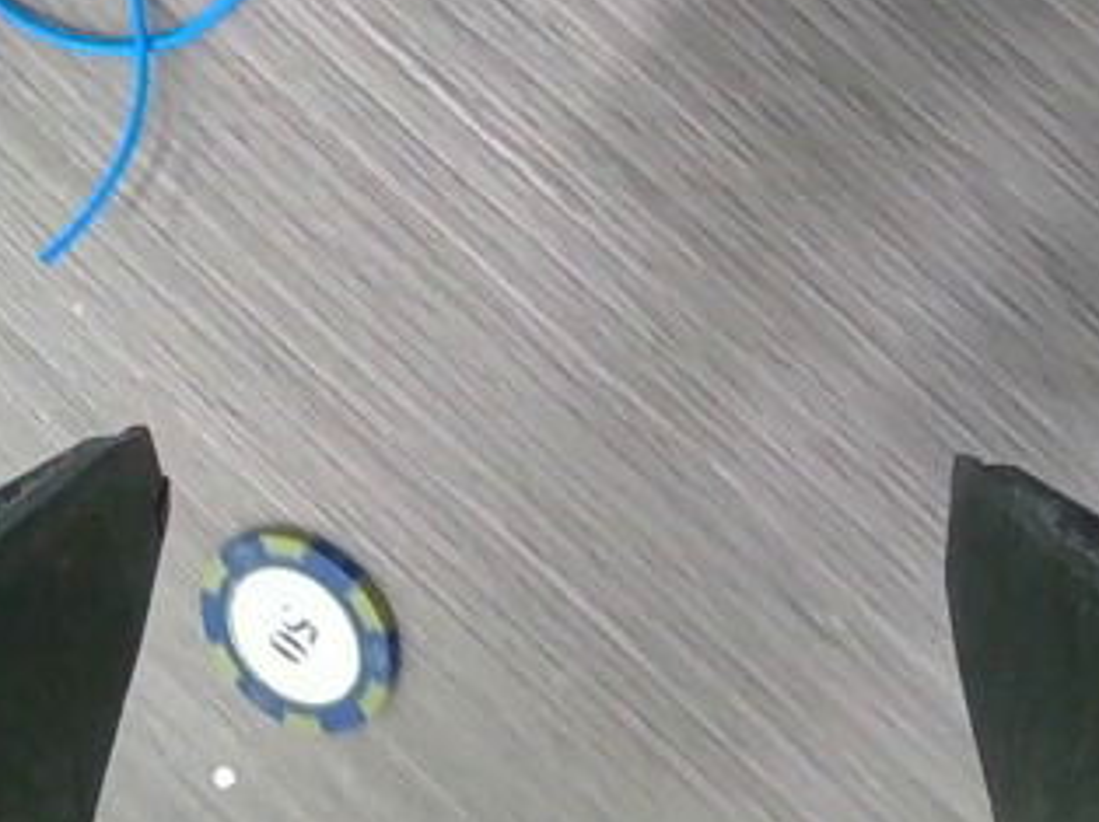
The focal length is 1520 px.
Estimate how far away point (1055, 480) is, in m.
0.205
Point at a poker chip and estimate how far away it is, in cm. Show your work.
Position in the image: (292, 606)
Edge pixels: (232, 538), (366, 717)
Apparent size = √((366 − 232)² + (717 − 538)²) = 224 px
Real size ≈ 4.0 cm
Distance from the camera = focal length × real size / apparent size = 1520 × 4.0 / 224 = 27.1 cm
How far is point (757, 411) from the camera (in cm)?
22.0
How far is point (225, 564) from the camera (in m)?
0.270
